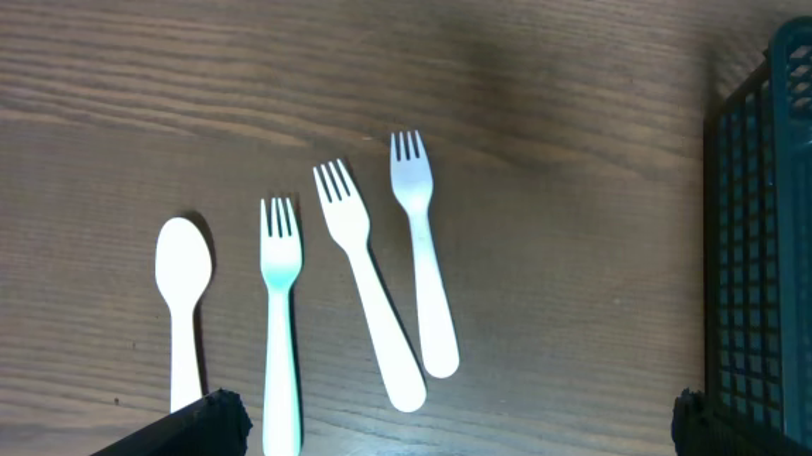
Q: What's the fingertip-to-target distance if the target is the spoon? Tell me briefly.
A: Around 10.0 in to the spoon.
